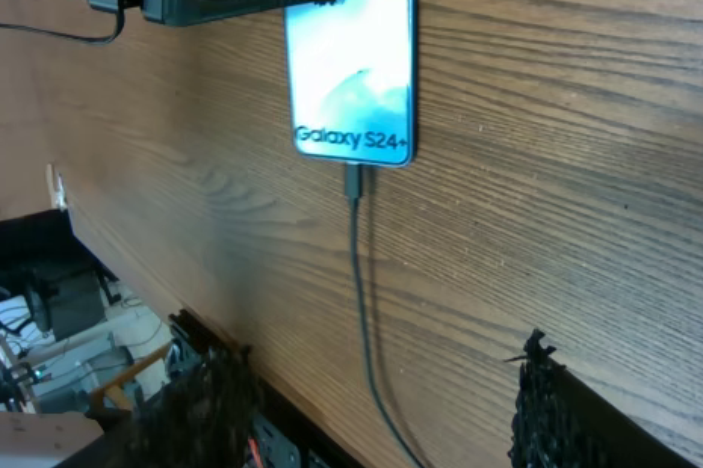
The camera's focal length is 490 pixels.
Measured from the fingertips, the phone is 21.2 centimetres away.
